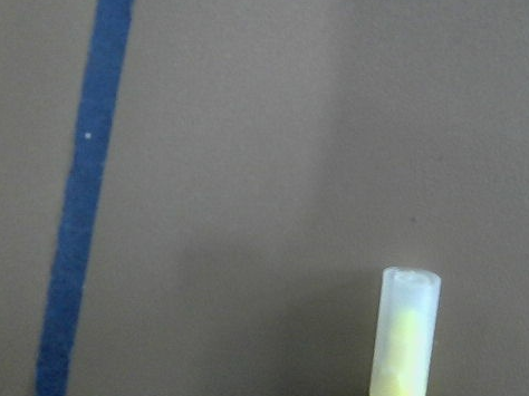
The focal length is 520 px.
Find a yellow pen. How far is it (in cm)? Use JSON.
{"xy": [410, 290], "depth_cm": 14.0}
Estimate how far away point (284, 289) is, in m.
0.149
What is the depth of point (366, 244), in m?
0.147
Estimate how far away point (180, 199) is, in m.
0.146
